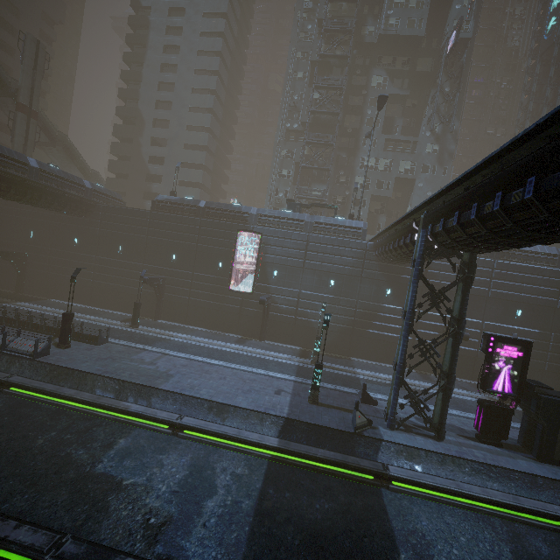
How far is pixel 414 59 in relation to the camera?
134 feet

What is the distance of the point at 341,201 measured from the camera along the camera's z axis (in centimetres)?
4269

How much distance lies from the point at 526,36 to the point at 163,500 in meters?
98.5

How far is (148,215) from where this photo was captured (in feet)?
103

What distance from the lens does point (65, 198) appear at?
2850 centimetres

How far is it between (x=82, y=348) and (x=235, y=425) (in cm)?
1305

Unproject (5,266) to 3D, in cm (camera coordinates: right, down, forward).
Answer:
(-3340, -165, 3409)

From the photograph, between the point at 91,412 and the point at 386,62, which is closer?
the point at 91,412

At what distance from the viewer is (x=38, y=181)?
981 inches

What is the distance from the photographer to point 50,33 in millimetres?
48375

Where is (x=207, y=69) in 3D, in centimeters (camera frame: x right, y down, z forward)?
(-1160, -3382, 4500)

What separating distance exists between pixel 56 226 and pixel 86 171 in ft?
54.8

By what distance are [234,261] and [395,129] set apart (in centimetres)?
3352

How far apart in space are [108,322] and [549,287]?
42365 mm

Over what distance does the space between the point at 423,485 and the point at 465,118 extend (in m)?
75.1

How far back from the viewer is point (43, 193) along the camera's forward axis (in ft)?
87.1

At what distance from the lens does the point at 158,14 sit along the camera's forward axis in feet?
151

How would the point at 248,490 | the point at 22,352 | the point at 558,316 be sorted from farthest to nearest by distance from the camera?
1. the point at 558,316
2. the point at 22,352
3. the point at 248,490

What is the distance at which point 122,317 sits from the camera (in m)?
30.3

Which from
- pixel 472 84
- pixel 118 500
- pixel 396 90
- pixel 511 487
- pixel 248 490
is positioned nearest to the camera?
pixel 118 500

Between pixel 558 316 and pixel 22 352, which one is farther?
pixel 558 316

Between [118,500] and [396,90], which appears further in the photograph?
[396,90]

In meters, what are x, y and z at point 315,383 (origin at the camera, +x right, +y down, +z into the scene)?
(2.18, 6.38, 17.22)
